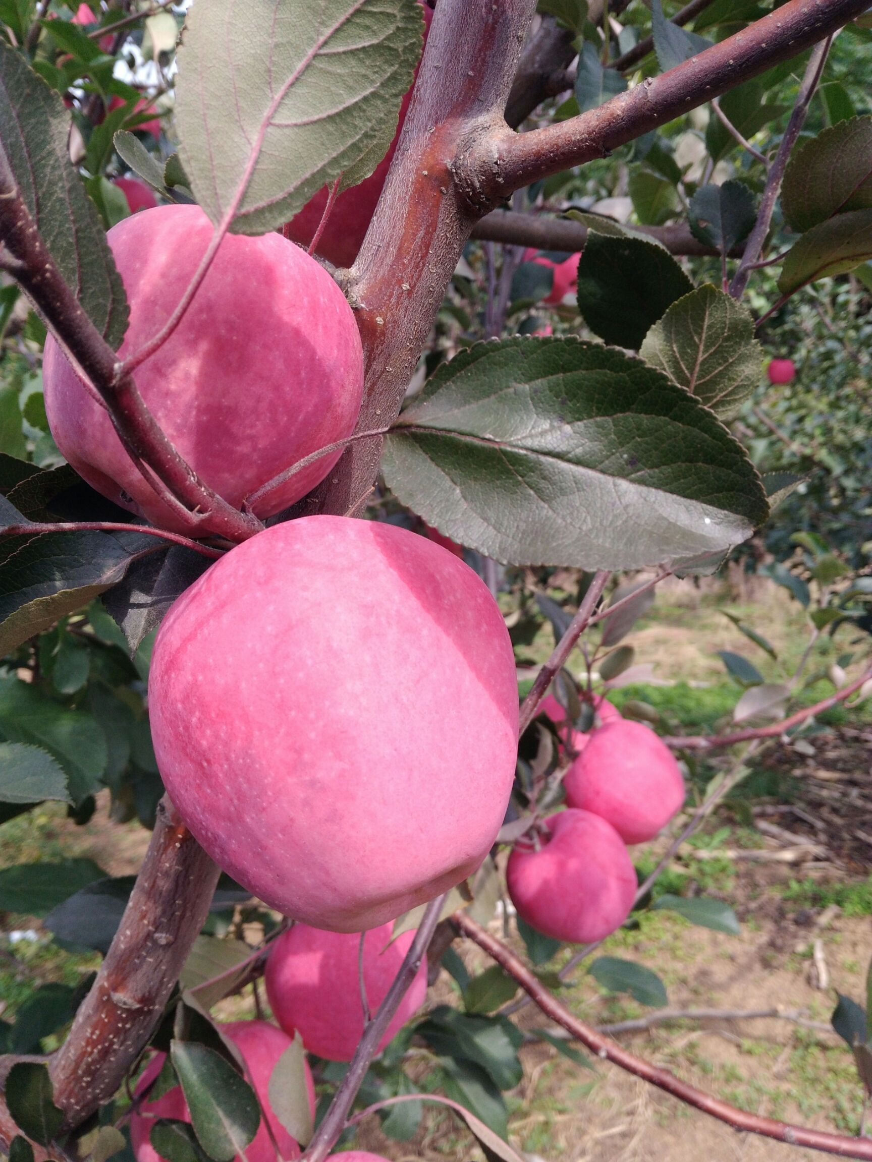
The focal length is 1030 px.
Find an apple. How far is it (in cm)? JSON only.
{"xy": [339, 719], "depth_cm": 21.4}
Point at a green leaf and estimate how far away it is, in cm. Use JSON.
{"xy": [571, 459], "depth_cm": 21.4}
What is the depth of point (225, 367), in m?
0.224
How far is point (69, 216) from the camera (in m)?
0.185
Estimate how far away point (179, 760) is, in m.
0.229
